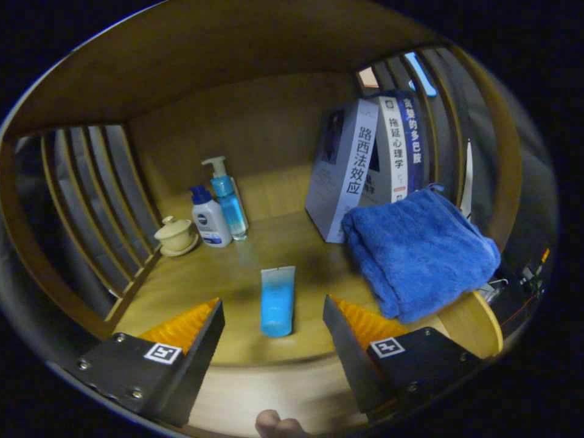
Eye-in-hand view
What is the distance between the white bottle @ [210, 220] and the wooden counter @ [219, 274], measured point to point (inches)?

Roughly 4.1 in in a straight line.

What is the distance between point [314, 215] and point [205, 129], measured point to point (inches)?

Roughly 11.2 in in a straight line.

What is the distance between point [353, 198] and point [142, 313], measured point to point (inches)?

Roughly 14.1 in in a straight line.

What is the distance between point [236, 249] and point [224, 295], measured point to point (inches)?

Roughly 4.6 in in a straight line.

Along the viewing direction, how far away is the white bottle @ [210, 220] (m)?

It's roughly 0.314 m from the lens.

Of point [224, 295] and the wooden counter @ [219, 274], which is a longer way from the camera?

The wooden counter @ [219, 274].

